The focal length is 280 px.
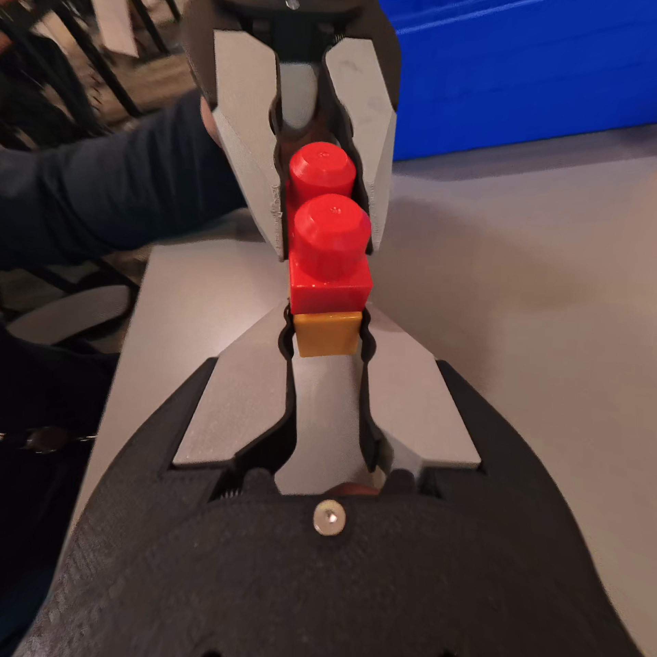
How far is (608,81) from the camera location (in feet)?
0.712

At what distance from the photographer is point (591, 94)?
226mm

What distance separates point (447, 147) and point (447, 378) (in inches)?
11.13

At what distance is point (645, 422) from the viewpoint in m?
0.151

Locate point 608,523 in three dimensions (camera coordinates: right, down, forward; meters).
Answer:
(0.137, 0.095, 0.135)

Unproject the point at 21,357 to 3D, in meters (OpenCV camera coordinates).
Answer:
(-0.330, 0.031, 0.297)

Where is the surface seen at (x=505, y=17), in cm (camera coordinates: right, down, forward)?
(11.9, -20.9, 18.5)

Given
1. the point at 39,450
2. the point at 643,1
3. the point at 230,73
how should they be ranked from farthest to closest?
1. the point at 39,450
2. the point at 643,1
3. the point at 230,73

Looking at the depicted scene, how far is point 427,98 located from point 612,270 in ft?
0.643

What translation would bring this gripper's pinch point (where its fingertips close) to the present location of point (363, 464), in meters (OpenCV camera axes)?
(0.022, 0.098, 0.016)

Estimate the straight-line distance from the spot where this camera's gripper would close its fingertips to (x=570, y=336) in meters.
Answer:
0.161

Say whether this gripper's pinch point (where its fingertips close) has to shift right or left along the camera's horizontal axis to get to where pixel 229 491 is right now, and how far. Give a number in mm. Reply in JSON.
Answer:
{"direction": "left", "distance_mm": 22}

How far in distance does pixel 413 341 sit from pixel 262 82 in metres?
0.122

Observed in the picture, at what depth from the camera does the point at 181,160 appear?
0.801 ft

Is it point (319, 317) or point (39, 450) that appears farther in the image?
point (39, 450)

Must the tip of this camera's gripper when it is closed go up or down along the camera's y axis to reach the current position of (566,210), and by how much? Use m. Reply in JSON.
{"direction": "up", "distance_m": 0.081}

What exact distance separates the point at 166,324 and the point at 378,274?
0.194 metres

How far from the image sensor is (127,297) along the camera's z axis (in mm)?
457

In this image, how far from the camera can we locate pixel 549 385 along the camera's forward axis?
0.551 feet

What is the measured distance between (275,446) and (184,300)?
0.233 m

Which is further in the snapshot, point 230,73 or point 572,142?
point 572,142

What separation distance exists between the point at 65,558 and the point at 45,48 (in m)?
2.717

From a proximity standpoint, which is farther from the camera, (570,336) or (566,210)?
(566,210)

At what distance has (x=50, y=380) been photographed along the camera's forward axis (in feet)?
1.023

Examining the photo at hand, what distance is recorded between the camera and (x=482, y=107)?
0.238 meters

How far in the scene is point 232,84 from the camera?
11.2cm

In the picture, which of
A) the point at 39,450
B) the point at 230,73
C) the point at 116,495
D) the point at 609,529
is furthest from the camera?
the point at 39,450
